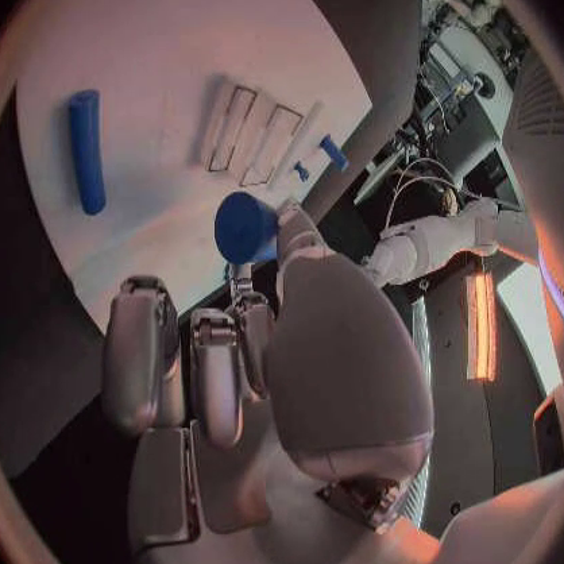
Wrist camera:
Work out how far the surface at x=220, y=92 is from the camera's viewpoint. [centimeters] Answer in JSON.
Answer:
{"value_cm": 8.8}
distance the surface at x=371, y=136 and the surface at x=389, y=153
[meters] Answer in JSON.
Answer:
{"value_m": 1.416}
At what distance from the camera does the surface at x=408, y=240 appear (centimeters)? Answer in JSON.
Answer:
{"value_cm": 33.9}
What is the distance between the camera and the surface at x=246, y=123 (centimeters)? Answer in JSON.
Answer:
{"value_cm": 10.9}
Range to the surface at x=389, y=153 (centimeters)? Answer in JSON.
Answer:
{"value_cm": 135.5}
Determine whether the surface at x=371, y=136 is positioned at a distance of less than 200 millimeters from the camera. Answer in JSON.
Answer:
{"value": false}
